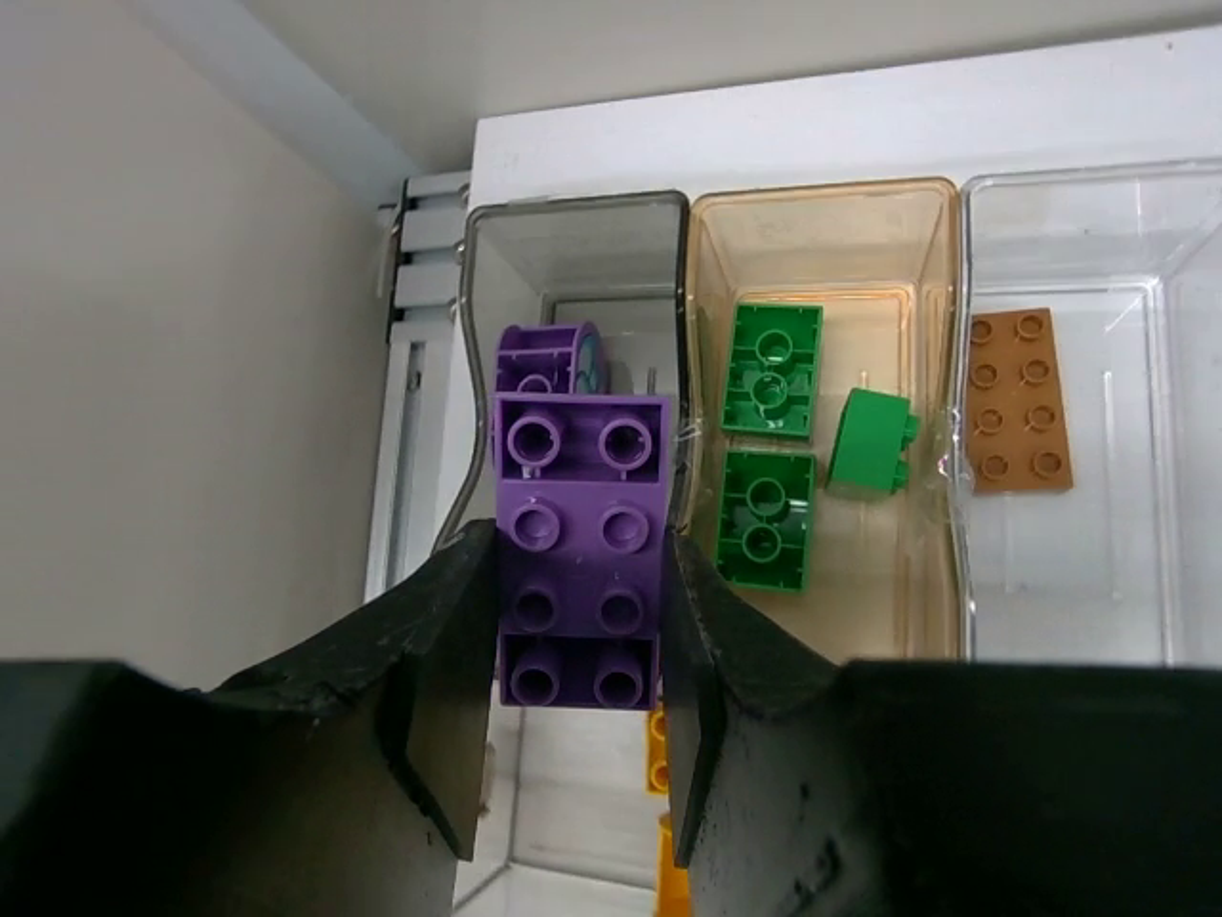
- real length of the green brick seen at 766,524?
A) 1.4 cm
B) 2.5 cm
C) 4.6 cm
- C)
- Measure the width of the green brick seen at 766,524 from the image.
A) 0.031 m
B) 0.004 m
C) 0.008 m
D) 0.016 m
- A)
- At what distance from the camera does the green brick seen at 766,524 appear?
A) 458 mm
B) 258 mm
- B)
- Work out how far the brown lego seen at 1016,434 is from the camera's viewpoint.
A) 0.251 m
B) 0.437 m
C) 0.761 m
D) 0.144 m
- A)
